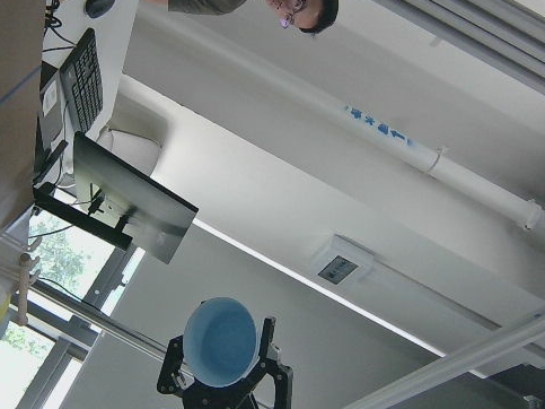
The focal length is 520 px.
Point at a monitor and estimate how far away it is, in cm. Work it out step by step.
Pixel: (123, 197)
Edges: (73, 166), (182, 237)
Size in the image = √((182 - 73)² + (237 - 166)²) = 130 px
True size ≈ 31.6 cm
Distance from the camera = focal length · true size / size in the image = 520 · 31.6 / 130 = 126.4 cm
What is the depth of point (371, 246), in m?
2.69
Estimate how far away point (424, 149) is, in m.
2.61
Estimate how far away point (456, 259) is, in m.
2.53
